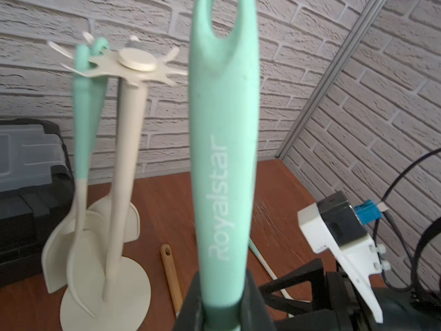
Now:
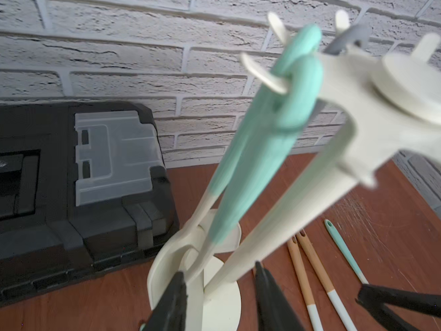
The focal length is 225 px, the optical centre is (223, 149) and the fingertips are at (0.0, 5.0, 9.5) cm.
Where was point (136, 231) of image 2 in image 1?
[32, 219]
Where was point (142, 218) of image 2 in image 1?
[39, 206]
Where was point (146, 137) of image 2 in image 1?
[49, 144]
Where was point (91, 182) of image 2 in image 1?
out of view
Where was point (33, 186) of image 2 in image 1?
out of view
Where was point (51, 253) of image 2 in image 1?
out of view
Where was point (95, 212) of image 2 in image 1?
out of view
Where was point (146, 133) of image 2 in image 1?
[49, 141]
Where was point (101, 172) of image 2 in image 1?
out of view
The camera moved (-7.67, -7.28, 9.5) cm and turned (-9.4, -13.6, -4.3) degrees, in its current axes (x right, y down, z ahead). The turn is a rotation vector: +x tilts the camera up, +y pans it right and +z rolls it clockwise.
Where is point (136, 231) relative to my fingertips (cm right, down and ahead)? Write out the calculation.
In image 1: (32, 219)
Lens distortion: small
With the camera's turn undone = (32, 219) rotated by (9.4, 13.6, 4.3) degrees = (111, 163)
Shift in y = 163 - 231 = -68 px
Pixels from centre = 163 - 149 = 14 px
Depth = (focal length * move down - pixels from centre * move ahead) / shift = (225 * (-7.28) - 14 * 9.5) / (-68) = (-1638 - 133) / (-68) = -1771 / (-68) = 26.0 cm
Right of the camera ≈ -10.1 cm
Down from the camera ≈ 8.9 cm
From the fingertips = (right, down, depth) - fingertips = (-10.1, 8.9, 26.0) - (0.0, 5.0, 9.5) = (-10.1, 3.9, 16.5) cm
Would the fingertips close on that exact spot? no
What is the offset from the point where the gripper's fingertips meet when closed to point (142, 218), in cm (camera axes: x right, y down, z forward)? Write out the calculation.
In image 1: (39, 206)
Lens distortion: small
With the camera's turn undone = (39, 206) rotated by (9.4, 13.6, 4.3) degrees = (116, 153)
Shift in y = 153 - 218 = -65 px
Pixels from centre = 153 - 149 = 4 px
Depth = (focal length * move down - pixels from centre * move ahead) / shift = (225 * (-7.28) - 4 * 9.5) / (-65) = (-1638 - 38) / (-65) = -1676 / (-65) = 25.8 cm
Right of the camera ≈ -9.3 cm
Down from the camera ≈ 7.4 cm
From the fingertips = (right, down, depth) - fingertips = (-9.3, 7.4, 25.8) - (0.0, 5.0, 9.5) = (-9.3, 2.4, 16.3) cm
Would the fingertips close on that exact spot? no
